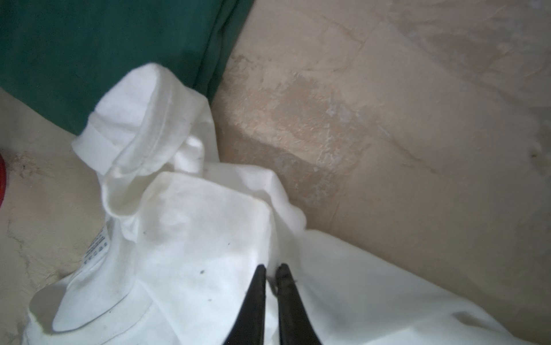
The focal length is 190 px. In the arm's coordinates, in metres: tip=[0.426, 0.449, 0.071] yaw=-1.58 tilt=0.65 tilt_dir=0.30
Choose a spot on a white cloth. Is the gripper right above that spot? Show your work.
White cloth: pixel (203, 233)
Going straight down, the gripper lands at: (283, 260)
Gap right in the picture: about -0.048 m
Gap up in the picture: about 0.019 m
Picture right, in the arm's axes = (cos(yaw), sin(yaw)) = (cos(-1.58), sin(-1.58)) = (-0.009, -1.000)
Picture up, in the arm's axes = (-sin(yaw), cos(yaw)) = (1.000, -0.009)
Move = gap right * picture right + gap up * picture up = -0.048 * (-0.009, -1.000) + 0.019 * (1.000, -0.009) = (0.019, 0.048) m
Goal = tip + move = (0.426, 0.449) + (0.019, 0.048) = (0.445, 0.497) m
Length of the move = sqrt(0.019^2 + 0.048^2) = 0.052 m
Lined up (within 0.02 m)? 0.052 >= 0.02, so no
